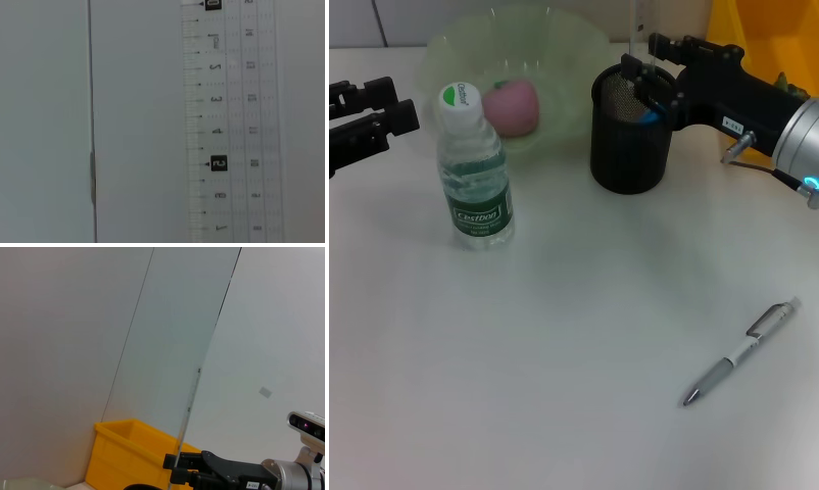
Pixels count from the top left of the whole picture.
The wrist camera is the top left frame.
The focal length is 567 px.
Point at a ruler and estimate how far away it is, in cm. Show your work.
Position in the image: (234, 173)
Edge pixels: (186, 174), (280, 170)
Span in pixels = √((280 − 186)² + (174 − 170)²) = 94 px
Actual span ≈ 7.2 cm
Distance = focal length × actual span ÷ span in pixels = 567 × 7.2 ÷ 94 = 43.4 cm
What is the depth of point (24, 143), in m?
0.579
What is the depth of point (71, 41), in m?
0.520
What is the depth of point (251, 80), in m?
0.395
